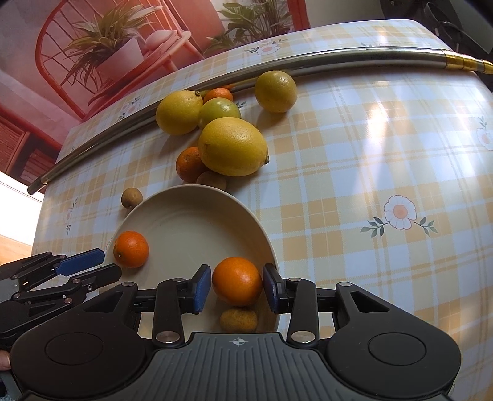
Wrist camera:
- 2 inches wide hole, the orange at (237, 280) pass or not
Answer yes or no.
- yes
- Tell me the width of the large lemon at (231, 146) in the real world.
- 2.3 inches
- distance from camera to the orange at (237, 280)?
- 5.2 inches
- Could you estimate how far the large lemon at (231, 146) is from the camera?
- 7.1 inches
